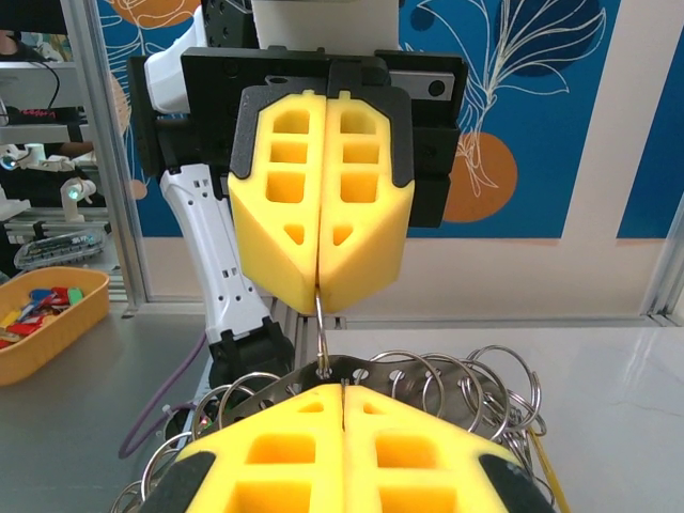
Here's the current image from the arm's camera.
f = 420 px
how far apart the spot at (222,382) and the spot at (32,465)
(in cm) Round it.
25
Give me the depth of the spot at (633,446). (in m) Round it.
0.51
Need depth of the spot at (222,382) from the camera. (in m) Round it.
0.43
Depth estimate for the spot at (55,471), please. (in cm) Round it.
46
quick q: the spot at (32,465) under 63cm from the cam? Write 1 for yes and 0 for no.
1
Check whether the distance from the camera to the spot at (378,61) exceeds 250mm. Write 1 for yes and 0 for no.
0
